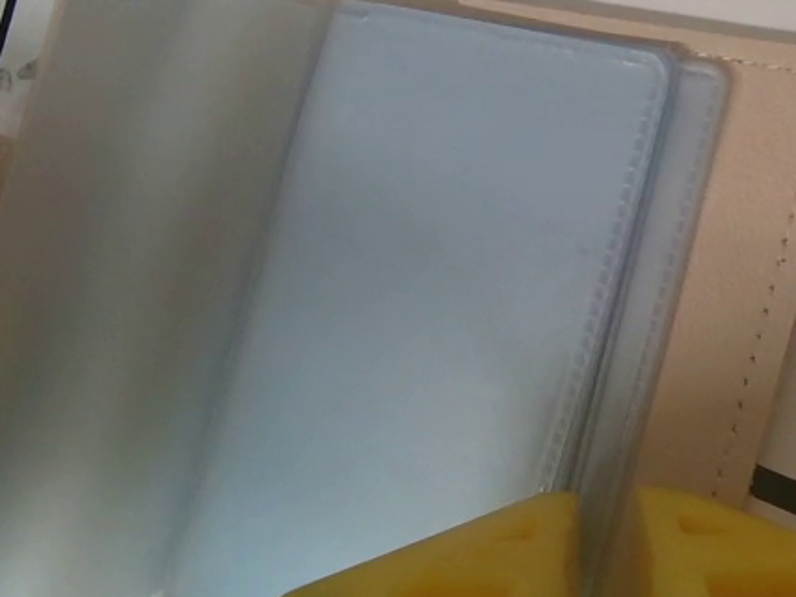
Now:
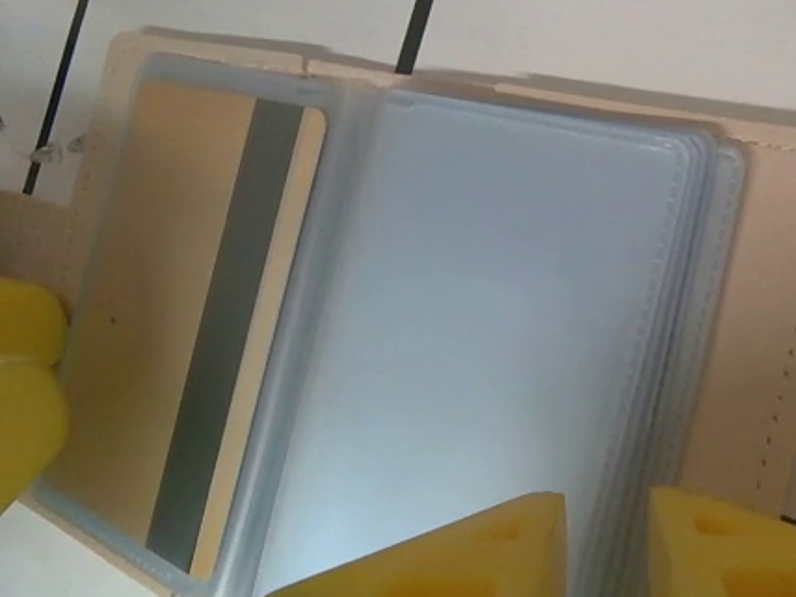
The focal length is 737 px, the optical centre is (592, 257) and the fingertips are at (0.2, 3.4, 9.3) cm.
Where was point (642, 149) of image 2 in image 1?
[617, 65]
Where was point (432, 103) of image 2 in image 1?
[389, 13]
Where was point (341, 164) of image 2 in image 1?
[292, 86]
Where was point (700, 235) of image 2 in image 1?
[673, 160]
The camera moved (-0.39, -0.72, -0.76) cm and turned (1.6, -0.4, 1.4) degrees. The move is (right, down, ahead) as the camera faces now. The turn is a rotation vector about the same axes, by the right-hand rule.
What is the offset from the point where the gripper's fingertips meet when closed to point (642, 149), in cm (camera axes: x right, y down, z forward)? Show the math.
Same point in image 1: (617, 65)
Lens distortion: small
Corrected for the turn = (617, 65) rotated by (-1.6, 0.4, -1.4) degrees = (618, 86)
Shift in y = 86 - 149 = -63 px
Pixels from centre = 86 - 257 = -171 px
Depth = (focal length * move down - pixels from centre * move ahead) / shift = (737 * (-0.72) - (-171) * (-0.76)) / (-63) = (-530.64 - 129.96) / (-63) = -660.6 / (-63) = 10.5 cm
Right of the camera = (x - centre x) * depth / focal length = (642 - 592) * 10.5 / 737 = 0.7 cm
Down from the camera = (y - centre y) * depth / focal length = (149 - 257) * 10.5 / 737 = -1.5 cm
Offset = (right, down, depth) - fingertips = (0.7, -1.5, 10.5) - (0.2, 3.4, 9.3) = (0.5, -4.9, 1.2) cm
Between the fingers? no
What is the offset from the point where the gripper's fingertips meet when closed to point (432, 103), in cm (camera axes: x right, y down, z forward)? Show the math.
Same point in image 1: (389, 13)
Lens distortion: small
Corrected for the turn = (389, 13) rotated by (-1.6, 0.4, -1.4) degrees = (391, 41)
Shift in y = 41 - 103 = -62 px
Pixels from centre = 41 - 257 = -216 px
Depth = (focal length * move down - pixels from centre * move ahead) / shift = (737 * (-0.72) - (-216) * (-0.76)) / (-62) = (-530.64 - 164.16) / (-62) = -694.8 / (-62) = 11.2 cm
Right of the camera = (x - centre x) * depth / focal length = (432 - 592) * 11.2 / 737 = -2.4 cm
Down from the camera = (y - centre y) * depth / focal length = (103 - 257) * 11.2 / 737 = -2.3 cm
Offset = (right, down, depth) - fingertips = (-2.4, -2.3, 11.2) - (0.2, 3.4, 9.3) = (-2.6, -5.7, 1.9) cm
Between the fingers? no
